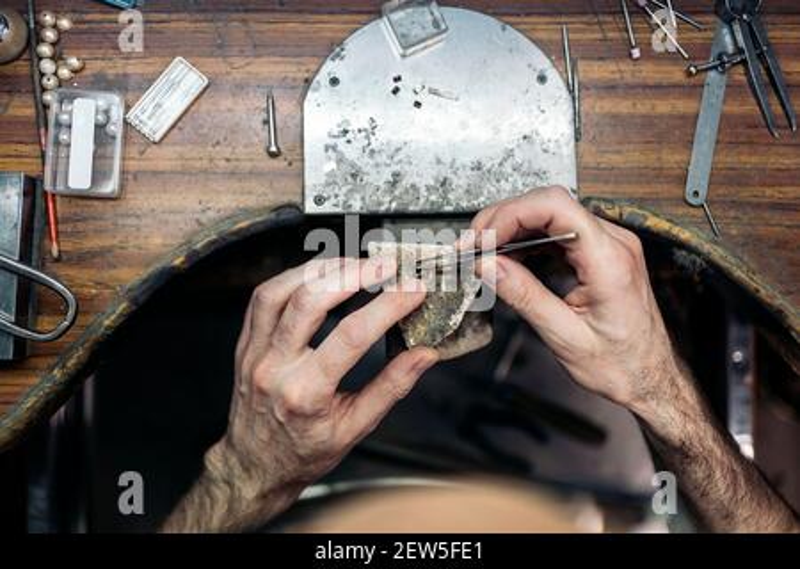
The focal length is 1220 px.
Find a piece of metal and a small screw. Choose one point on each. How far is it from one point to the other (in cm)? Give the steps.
Piece of metal: at (434, 132), depth ≈ 91.5 cm
Small screw: at (272, 127), depth ≈ 91.5 cm
Difference in the image plane ≈ 12.1 cm
Depth difference = 91.5 - 91.5 = 0.0 cm
Straight-line distance = √(difference in the image plane² + depth difference²) = √(12.1² + 0.0²) = 12.1 cm
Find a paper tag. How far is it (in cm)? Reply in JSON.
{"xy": [82, 144], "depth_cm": 90.6}
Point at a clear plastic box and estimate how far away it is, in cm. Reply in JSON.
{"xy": [84, 143], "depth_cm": 90.7}
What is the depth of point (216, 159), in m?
0.92
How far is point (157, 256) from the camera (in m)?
0.91
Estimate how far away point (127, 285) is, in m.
0.91
